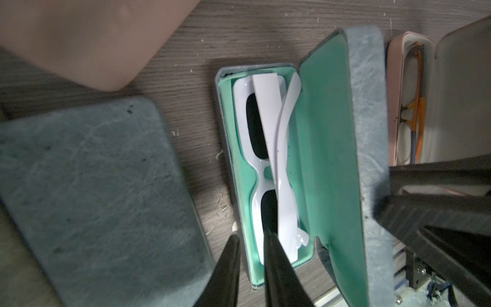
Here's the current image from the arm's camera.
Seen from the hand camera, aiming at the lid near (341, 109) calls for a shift up.
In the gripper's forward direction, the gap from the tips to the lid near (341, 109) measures 0.026 meters.
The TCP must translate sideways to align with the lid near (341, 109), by 0.048 meters right.
